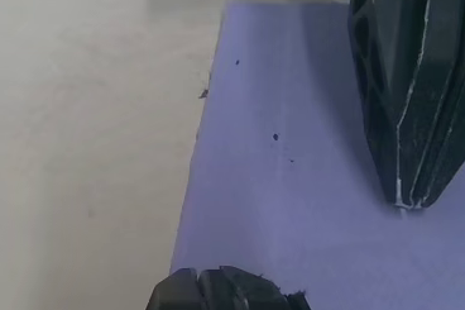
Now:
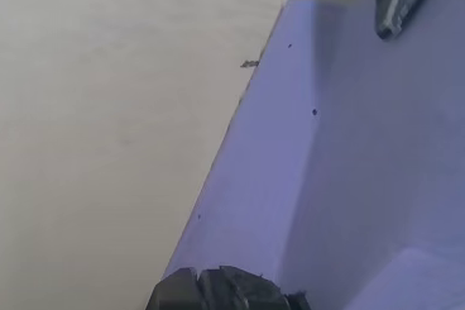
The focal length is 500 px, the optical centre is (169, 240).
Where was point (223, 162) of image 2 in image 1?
[192, 213]
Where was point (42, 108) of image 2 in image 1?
[3, 195]
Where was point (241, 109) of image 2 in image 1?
[203, 148]
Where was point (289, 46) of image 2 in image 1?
[242, 66]
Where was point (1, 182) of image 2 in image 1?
out of view
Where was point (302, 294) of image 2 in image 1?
on the gripper
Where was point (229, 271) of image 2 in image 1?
on the gripper
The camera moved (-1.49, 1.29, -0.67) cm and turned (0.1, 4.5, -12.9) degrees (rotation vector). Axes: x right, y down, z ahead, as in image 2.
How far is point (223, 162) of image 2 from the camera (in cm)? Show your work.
Same point in image 1: (192, 213)
Lens distortion: small
With the camera's turn undone = (192, 213) rotated by (-0.1, -4.5, 12.9) degrees = (158, 215)
Shift in x = 158 − 223 = -65 px
Pixels from centre = 158 − 169 = -11 px
Depth = (focal length × move right − pixels from centre × move ahead) / shift = (500 × (-1.49) − (-11) × (-0.67)) / (-65) = (-745 − 7.37) / (-65) = -752.37 / (-65) = 11.6 cm
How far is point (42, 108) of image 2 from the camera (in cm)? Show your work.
Same point in image 1: (3, 195)
Lens distortion: small
With the camera's turn undone = (3, 195) rotated by (-0.1, -4.5, 12.9) degrees = (-27, 153)
Shift in x = -27 − 42 = -69 px
Pixels from centre = -27 − 169 = -196 px
Depth = (focal length × move right − pixels from centre × move ahead) / shift = (500 × (-1.49) − (-196) × (-0.67)) / (-69) = (-745 − 131.32) / (-69) = -876.32 / (-69) = 12.7 cm
